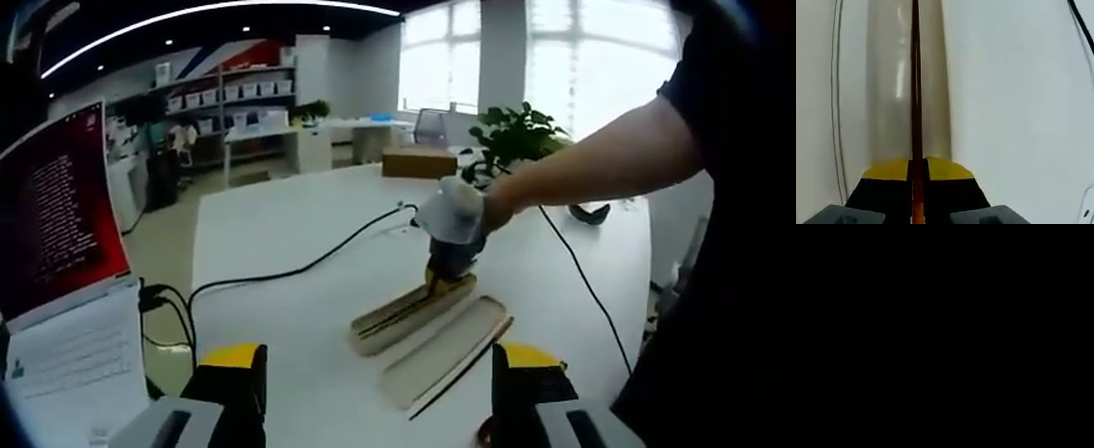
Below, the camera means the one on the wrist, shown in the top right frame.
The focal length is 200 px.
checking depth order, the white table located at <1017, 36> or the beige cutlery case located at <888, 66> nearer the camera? The beige cutlery case
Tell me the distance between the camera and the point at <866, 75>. 13.5 cm
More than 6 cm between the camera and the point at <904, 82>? Yes
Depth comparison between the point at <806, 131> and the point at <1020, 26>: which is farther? The point at <1020, 26>
